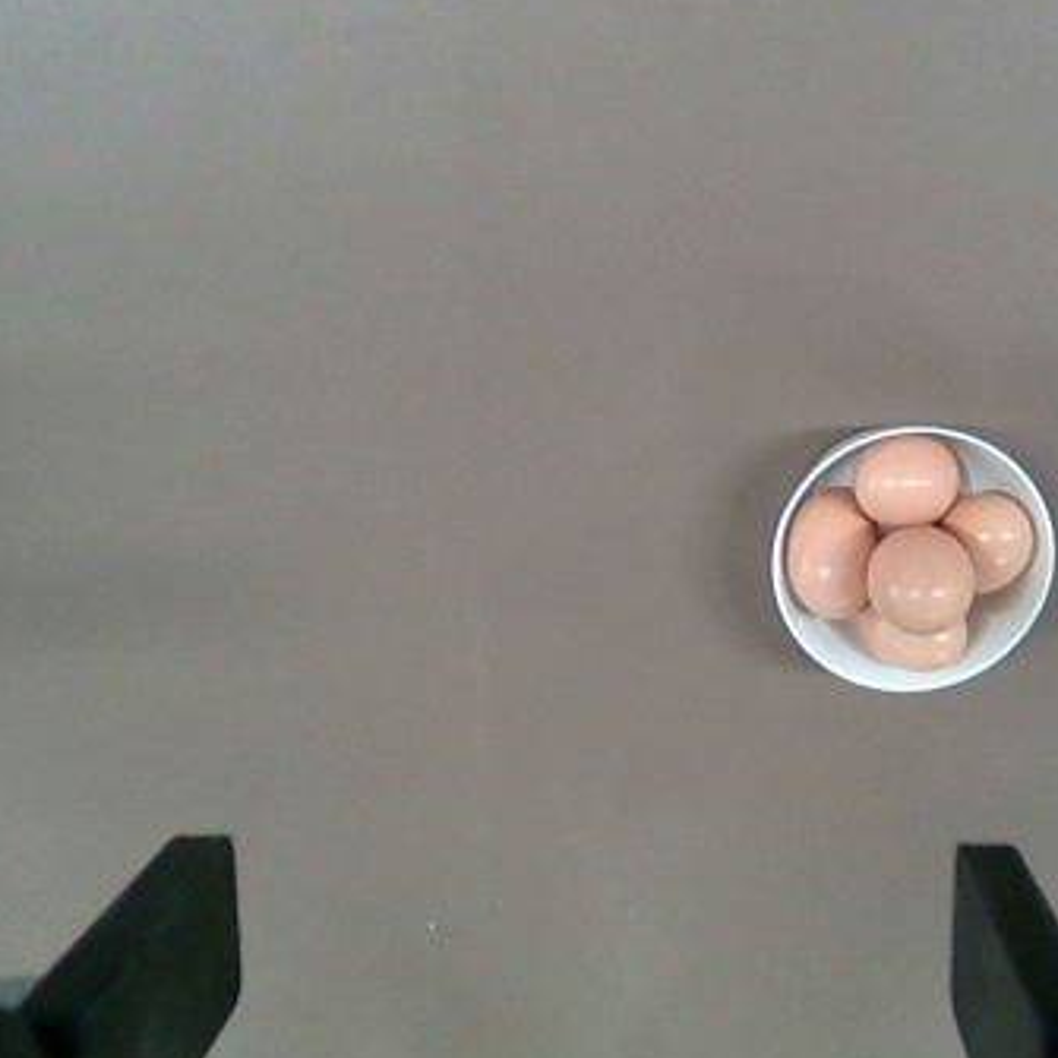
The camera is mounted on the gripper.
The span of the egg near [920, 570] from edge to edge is 4.3 centimetres.
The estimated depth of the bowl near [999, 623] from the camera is 52.6 centimetres.
